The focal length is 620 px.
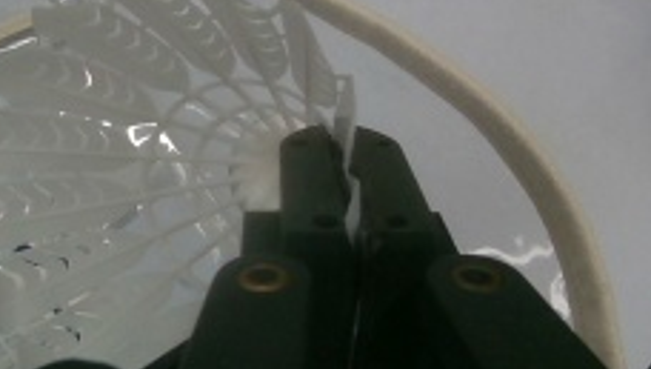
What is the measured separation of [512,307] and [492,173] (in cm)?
33.5

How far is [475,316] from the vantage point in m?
0.067

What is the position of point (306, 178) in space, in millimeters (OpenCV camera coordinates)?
(-3, -1, 101)

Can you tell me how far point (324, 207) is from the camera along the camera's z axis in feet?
0.295

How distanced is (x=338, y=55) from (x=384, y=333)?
30.6cm

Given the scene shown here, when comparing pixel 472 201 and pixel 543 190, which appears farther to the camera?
pixel 472 201

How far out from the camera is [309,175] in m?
0.104

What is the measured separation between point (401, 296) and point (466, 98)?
0.059 m

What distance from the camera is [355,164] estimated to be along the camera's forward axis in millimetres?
111

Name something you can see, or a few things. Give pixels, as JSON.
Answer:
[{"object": "white feathered shuttlecock", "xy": [141, 124]}]

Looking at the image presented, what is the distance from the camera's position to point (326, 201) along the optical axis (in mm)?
92

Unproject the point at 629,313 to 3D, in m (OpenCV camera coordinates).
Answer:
(0.188, 0.079, 0.407)

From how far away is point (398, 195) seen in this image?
0.306 feet

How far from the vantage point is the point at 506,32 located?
0.427 meters

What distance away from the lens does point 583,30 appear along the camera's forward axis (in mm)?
455

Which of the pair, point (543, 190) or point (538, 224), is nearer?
point (543, 190)

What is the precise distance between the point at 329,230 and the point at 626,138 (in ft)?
1.368

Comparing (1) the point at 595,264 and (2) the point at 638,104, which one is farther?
(2) the point at 638,104
